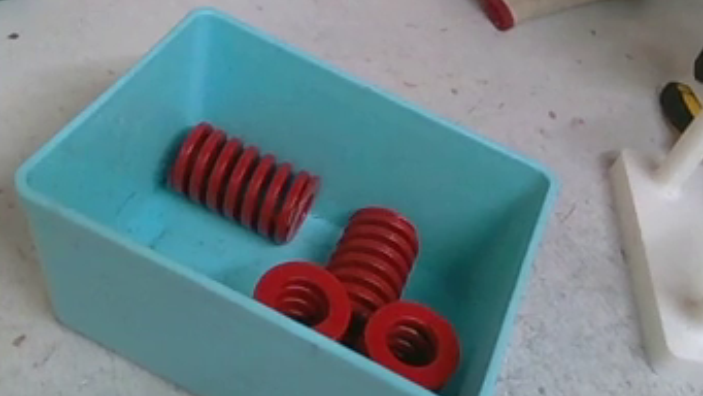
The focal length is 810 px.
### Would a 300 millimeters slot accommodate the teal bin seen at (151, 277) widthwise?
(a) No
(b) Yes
b

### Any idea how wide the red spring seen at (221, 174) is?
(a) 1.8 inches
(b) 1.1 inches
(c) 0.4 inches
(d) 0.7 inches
b

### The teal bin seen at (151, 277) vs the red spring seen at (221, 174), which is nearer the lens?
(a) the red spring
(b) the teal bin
b

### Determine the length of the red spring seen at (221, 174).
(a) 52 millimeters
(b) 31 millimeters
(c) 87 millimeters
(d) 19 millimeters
a

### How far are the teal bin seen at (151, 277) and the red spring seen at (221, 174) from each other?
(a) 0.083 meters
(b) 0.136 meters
a

